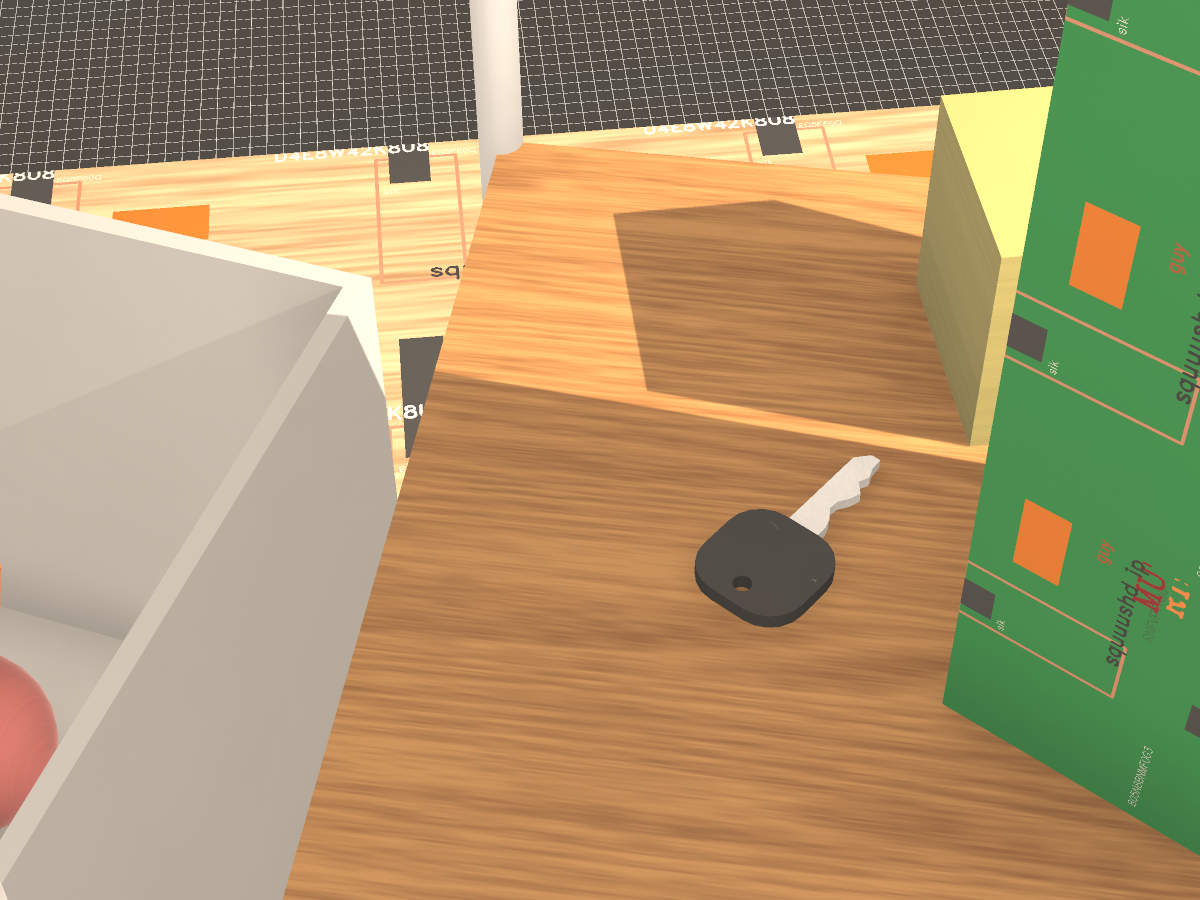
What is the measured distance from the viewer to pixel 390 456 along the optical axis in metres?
0.695

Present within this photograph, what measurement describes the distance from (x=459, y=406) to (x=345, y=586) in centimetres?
22.8

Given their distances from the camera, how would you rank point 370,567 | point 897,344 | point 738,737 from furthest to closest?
point 370,567 → point 897,344 → point 738,737

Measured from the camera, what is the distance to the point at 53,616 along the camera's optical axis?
0.826m

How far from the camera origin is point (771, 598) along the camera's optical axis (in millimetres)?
424

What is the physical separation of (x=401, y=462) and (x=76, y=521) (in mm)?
158

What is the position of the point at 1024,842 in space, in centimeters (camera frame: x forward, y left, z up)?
(38.9, -7.7, -7.2)

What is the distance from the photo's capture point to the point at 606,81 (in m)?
2.271

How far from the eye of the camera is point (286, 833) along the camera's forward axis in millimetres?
683

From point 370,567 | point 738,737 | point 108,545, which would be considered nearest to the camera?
point 738,737

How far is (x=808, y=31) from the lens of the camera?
2.329 meters

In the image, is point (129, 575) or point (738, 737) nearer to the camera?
point (738, 737)

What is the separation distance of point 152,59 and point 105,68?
5.1cm

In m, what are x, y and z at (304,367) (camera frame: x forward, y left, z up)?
(0.614, 0.085, 0.024)

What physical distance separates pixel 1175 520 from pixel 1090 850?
7.9cm

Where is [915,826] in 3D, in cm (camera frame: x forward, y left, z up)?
(39.1, -5.8, -6.9)

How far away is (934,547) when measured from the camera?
0.437 meters

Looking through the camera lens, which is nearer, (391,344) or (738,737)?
(738,737)

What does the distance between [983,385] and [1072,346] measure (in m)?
0.113

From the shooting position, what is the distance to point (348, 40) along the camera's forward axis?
2326 mm

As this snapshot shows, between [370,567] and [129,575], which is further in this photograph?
[129,575]

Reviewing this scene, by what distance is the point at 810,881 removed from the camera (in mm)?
384

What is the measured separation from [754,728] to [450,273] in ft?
1.919
